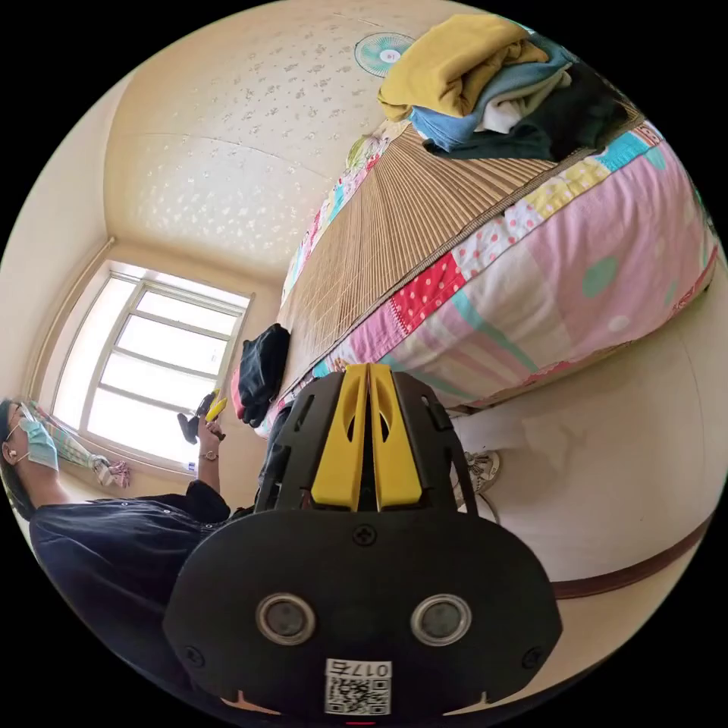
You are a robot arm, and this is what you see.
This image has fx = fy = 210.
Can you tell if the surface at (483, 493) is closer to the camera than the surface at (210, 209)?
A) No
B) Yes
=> B) Yes
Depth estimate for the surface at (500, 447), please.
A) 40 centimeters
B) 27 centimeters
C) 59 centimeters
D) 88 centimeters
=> C) 59 centimeters
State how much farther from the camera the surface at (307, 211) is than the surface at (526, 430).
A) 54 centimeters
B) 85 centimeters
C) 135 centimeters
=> B) 85 centimeters
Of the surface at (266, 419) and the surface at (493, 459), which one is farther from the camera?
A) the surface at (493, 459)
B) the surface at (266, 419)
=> B) the surface at (266, 419)
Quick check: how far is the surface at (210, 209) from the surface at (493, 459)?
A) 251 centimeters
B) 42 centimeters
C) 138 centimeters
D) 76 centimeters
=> A) 251 centimeters
